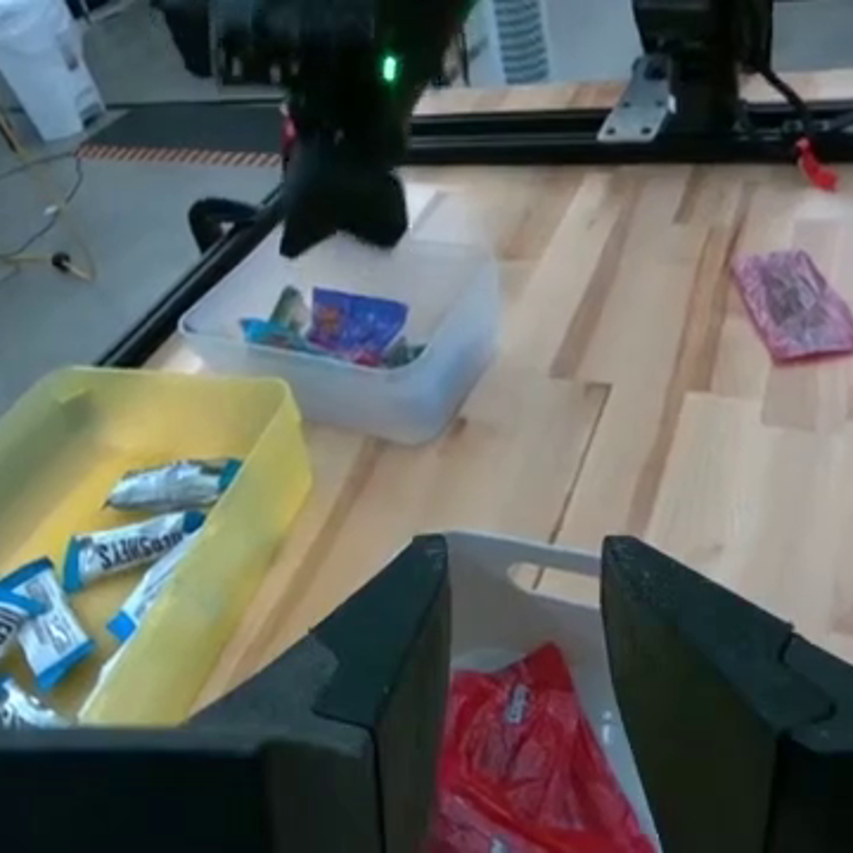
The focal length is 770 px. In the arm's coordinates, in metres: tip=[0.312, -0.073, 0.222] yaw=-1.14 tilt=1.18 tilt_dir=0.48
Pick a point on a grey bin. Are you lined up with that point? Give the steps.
Grey bin: pixel (510, 569)
Spot straight below the gripper: below the picture
Error right in the picture ≈ -0.013 m
Error up in the picture ≈ 0.127 m
Picture right, in the arm's axes = (cos(yaw), sin(yaw)) = (cos(-1.14), sin(-1.14)) = (0.418, -0.909)
Picture up, in the arm's axes = (-sin(yaw), cos(yaw)) = (0.909, 0.418)
Move = error right × picture right + error up × picture up = -0.013 × (0.418, -0.909) + 0.127 × (0.909, 0.418) = (0.110, 0.065) m
New position = tip + move = (0.312, -0.073) + (0.110, 0.065) = (0.422, -0.008) m
Length of the move = √(0.110² + 0.065²) = 0.128 m
Lined up (within 0.02 m)? 0.128 ≥ 0.02, so no
